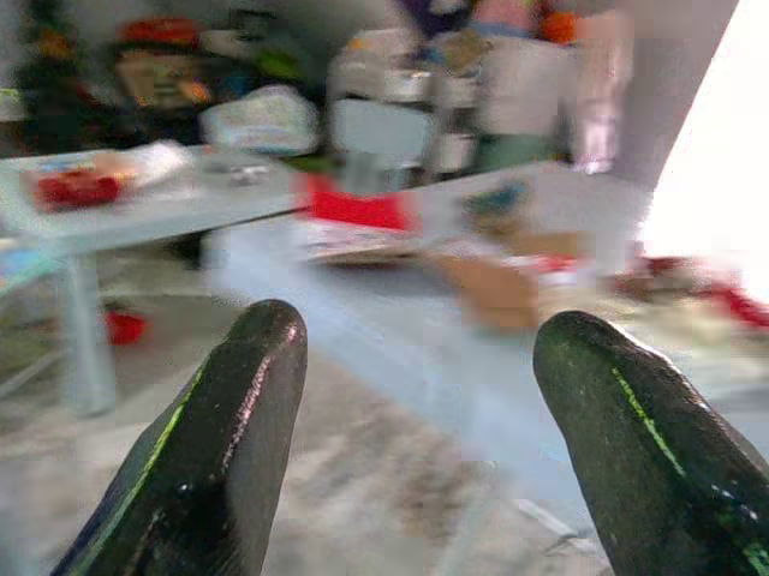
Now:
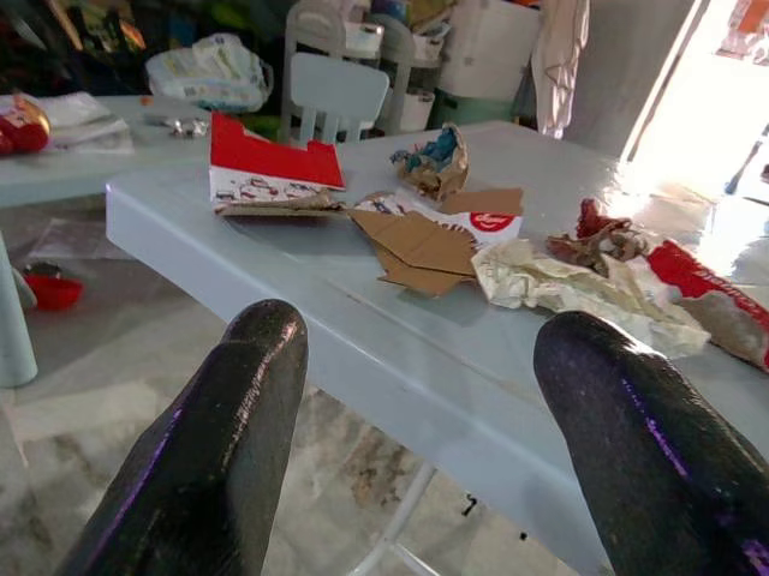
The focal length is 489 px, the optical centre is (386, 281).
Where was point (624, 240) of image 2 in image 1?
[677, 279]
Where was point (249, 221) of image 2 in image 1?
[336, 268]
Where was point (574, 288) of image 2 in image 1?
[635, 324]
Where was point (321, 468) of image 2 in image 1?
[374, 500]
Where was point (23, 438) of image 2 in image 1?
[98, 464]
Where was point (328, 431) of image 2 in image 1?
[380, 463]
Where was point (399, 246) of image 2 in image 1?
[471, 288]
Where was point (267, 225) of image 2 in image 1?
[353, 270]
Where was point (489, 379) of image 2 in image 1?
hidden
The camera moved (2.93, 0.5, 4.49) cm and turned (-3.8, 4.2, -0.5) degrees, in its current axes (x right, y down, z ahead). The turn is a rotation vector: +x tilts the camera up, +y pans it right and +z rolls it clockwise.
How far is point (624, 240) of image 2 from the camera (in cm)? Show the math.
Match in image 1: (677, 279)
Lens distortion: small
Without the rotation = (677, 279) rotated by (3.8, -4.2, 0.5) degrees = (631, 250)
Disparity in y = 250 - 240 = 10 px
Pixels from centre = 250 - 281 = -31 px
Depth = (focal length * move down - pixels from centre * move ahead) / disparity = (489 * 0.5 - (-31) * 4.49) / 10 = (244.5 - (-139.19)) / 10 = 383.69 / 10 = 38.4 cm
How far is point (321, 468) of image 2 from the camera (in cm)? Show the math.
Match in image 1: (374, 500)
Lens distortion: small
Without the rotation = (374, 500) rotated by (3.8, -4.2, 0.5) degrees = (337, 463)
Disparity in x = 337 - 321 = 16 px
Pixels from centre = 337 - 386 = -49 px
Depth = (focal length * move right - pixels from centre * move ahead) / disparity = (489 * 2.93 - (-49) * 4.49) / 16 = (1432.77 - (-220.01)) / 16 = 1652.78 / 16 = 103.3 cm
